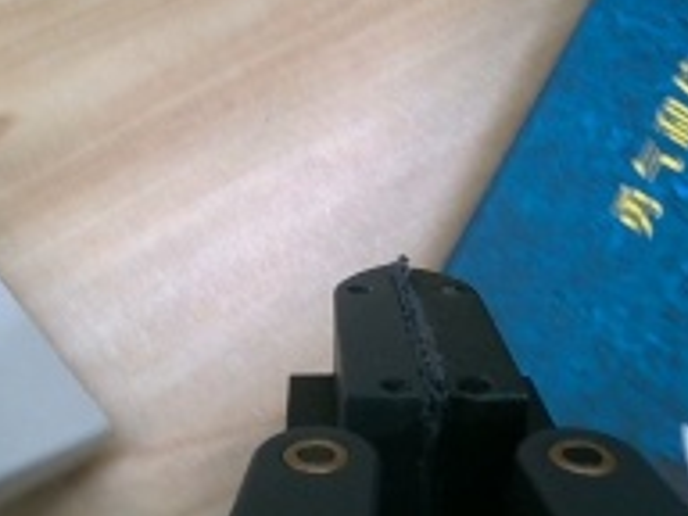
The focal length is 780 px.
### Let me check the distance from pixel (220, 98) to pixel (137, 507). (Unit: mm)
76 millimeters

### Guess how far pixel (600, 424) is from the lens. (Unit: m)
0.117 meters

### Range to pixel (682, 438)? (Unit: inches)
4.7 inches

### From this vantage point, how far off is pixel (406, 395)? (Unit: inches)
3.2 inches

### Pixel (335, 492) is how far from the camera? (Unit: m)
0.068 meters

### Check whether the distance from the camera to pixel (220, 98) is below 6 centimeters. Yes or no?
No

